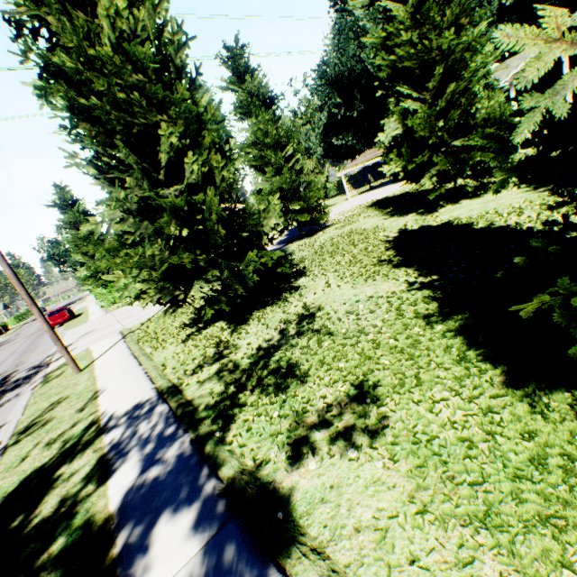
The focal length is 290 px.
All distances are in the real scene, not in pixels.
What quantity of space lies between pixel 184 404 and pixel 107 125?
6269 mm

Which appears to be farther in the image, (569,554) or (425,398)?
(425,398)

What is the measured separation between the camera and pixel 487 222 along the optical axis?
866 centimetres

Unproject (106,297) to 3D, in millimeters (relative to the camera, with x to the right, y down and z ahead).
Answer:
(-17021, 802, 27031)

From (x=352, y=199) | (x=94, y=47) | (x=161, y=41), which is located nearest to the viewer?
(x=94, y=47)

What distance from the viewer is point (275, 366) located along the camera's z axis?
5480mm

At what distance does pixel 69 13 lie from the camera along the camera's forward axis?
246 inches

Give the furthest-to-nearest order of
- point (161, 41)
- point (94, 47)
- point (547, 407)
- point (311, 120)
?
point (311, 120), point (161, 41), point (94, 47), point (547, 407)

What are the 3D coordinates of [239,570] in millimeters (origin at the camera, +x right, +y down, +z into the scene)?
(-417, 2390, 2447)

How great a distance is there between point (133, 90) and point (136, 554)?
820 centimetres

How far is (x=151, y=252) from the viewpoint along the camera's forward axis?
647cm

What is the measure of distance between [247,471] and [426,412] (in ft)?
7.28

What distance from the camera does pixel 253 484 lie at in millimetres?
3211

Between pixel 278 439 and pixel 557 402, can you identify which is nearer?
pixel 557 402

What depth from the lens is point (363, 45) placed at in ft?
124

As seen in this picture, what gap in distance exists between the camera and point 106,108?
5906 millimetres

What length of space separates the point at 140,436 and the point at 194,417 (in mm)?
1012

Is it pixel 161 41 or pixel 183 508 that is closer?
pixel 183 508

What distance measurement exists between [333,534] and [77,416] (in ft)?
22.0

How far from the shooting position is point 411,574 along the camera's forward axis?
209 cm

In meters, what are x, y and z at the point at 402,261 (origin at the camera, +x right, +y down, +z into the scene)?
(3.26, -0.79, 8.25)

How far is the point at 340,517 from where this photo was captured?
8.60 ft

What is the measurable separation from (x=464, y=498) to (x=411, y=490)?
0.42 m
